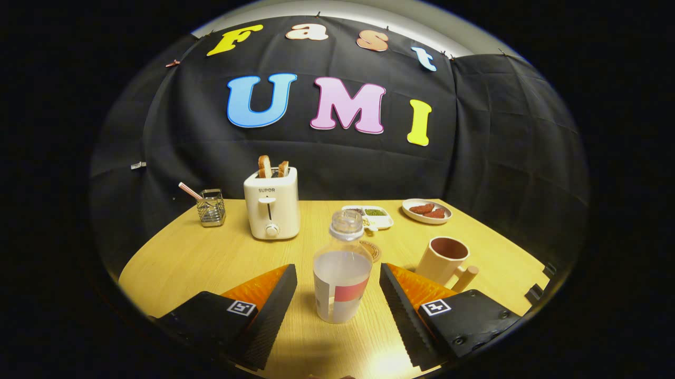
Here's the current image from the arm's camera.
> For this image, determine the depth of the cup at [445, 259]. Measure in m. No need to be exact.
Roughly 0.20m
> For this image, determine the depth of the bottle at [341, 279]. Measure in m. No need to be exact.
Roughly 0.14m
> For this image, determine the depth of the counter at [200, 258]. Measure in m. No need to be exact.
Roughly 0.27m
